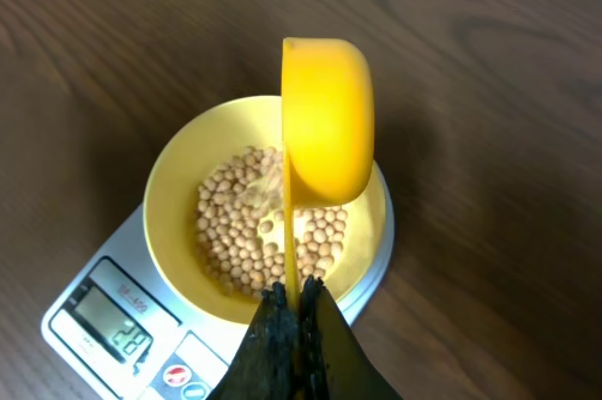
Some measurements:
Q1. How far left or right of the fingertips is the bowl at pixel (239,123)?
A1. Left by 3 cm

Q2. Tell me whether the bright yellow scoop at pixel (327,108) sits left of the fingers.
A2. No

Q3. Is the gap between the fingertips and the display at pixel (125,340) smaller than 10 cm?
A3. No

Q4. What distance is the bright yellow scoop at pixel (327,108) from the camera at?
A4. 11 cm

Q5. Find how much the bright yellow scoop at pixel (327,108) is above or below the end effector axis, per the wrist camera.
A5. Up by 4 cm

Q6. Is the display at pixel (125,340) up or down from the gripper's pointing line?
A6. Down

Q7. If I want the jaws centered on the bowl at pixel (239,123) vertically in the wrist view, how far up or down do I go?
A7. Up by 1 cm

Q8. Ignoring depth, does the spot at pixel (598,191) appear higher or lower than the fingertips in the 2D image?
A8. Higher

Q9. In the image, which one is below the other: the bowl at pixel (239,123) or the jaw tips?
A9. The jaw tips

